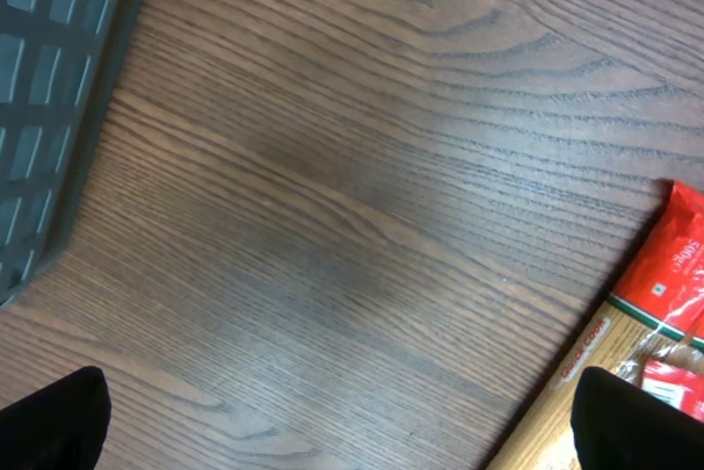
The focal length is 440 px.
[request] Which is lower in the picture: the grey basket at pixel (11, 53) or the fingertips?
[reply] the fingertips
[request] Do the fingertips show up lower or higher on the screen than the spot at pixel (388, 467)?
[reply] higher
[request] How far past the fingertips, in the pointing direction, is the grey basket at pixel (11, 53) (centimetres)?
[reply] 10.9 cm
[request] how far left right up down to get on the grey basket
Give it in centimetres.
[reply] left: 12.3 cm, then up: 6.2 cm
